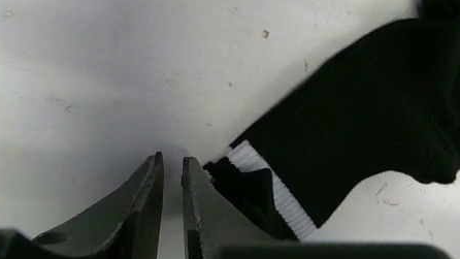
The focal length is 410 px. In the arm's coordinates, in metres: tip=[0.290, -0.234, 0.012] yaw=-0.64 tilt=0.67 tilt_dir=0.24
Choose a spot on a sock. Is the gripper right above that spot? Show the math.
Sock: at (404, 101)
Going straight down, the gripper lands at: (164, 159)
Offset right in the picture ≈ 0.112 m
Offset up in the picture ≈ 0.011 m
Picture right, in the arm's axes = (cos(yaw), sin(yaw)) = (cos(-0.64), sin(-0.64)) = (0.802, -0.597)
Picture up, in the arm's axes = (-sin(yaw), cos(yaw)) = (0.597, 0.802)
Move = offset right × picture right + offset up × picture up = 0.112 × (0.802, -0.597) + 0.011 × (0.597, 0.802) = (0.096, -0.058) m
New position = tip + move = (0.290, -0.234) + (0.096, -0.058) = (0.386, -0.292) m
Length of the move = √(0.096² + (-0.058)²) = 0.112 m
Lined up (within 0.02 m)? 0.112 ≥ 0.02, so no
